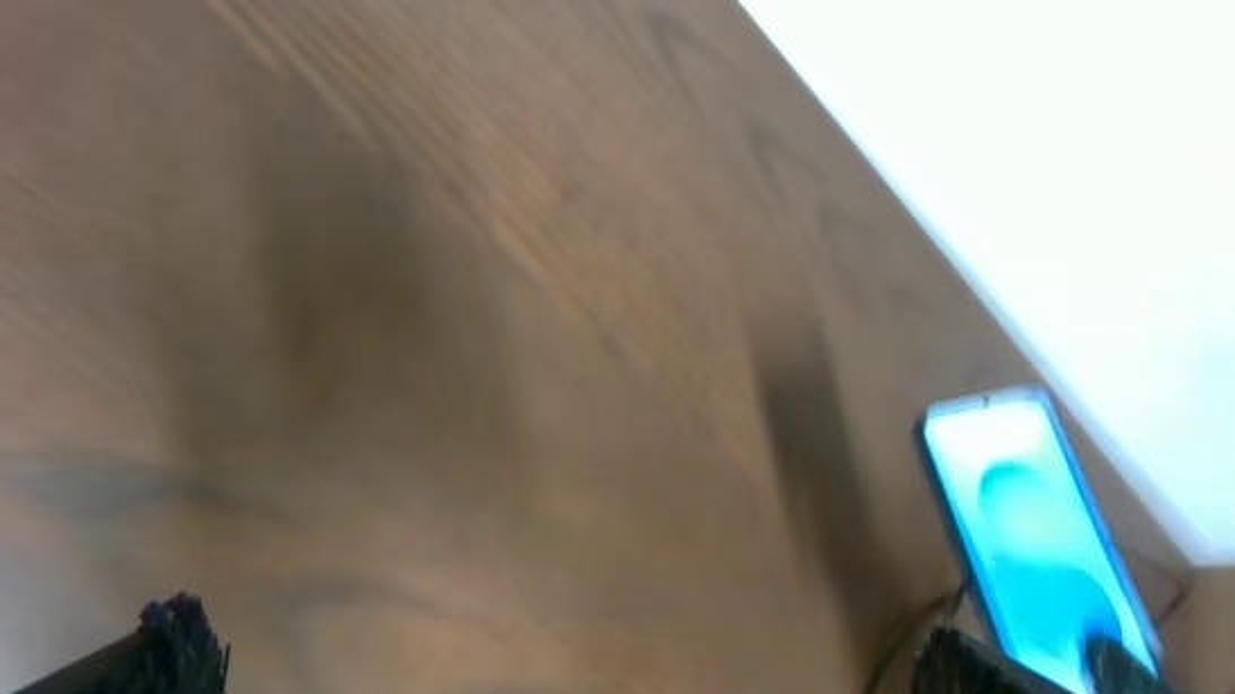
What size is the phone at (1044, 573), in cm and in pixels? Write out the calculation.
True size ≈ 12.7 cm
Endpoints: (966, 397), (1089, 672)
Apparent size = √((1089 - 966)² + (672 - 397)²) = 301 px
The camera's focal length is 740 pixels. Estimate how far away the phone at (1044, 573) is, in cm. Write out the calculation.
Distance = focal length · true size / apparent size = 740 · 12.7 / 301 = 31.2 cm
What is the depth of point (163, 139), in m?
0.33
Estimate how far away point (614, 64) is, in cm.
50.1
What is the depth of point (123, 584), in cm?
29.0
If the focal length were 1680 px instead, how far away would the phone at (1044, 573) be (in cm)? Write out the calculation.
Distance = focal length · true size / apparent size = 1680 · 12.7 / 301 = 70.9 cm
